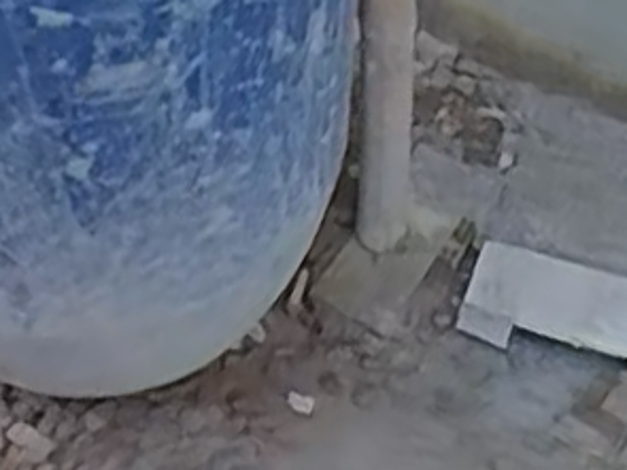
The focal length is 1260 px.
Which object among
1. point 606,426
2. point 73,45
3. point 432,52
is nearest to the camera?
point 73,45

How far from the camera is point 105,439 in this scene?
1349 mm

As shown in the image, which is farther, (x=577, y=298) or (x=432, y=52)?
(x=432, y=52)

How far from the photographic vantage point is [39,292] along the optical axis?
104.4cm

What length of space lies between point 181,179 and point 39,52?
186 mm

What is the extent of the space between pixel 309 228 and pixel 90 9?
1.372 ft

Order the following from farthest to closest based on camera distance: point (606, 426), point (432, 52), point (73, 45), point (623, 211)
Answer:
point (432, 52)
point (623, 211)
point (606, 426)
point (73, 45)

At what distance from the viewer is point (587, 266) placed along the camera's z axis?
1410 mm

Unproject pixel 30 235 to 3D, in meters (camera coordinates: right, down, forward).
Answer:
(-0.214, 0.000, 0.980)

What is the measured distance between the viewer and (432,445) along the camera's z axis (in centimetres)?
134.4

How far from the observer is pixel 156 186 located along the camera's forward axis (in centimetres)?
96.2

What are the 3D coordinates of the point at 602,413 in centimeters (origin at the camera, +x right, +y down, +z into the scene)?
(31.0, 19.2, 134.5)

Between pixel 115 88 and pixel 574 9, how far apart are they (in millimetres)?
812

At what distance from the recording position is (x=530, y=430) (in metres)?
1.339

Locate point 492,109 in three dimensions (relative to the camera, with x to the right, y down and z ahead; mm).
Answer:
(231, -162, 1615)

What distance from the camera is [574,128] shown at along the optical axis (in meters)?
1.569

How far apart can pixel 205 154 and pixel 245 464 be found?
0.470 metres

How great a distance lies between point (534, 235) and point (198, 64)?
71.1 cm

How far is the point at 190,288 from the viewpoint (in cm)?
108.9

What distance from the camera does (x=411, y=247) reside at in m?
1.473

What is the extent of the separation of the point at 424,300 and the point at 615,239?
240 millimetres

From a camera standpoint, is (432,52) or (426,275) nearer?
(426,275)
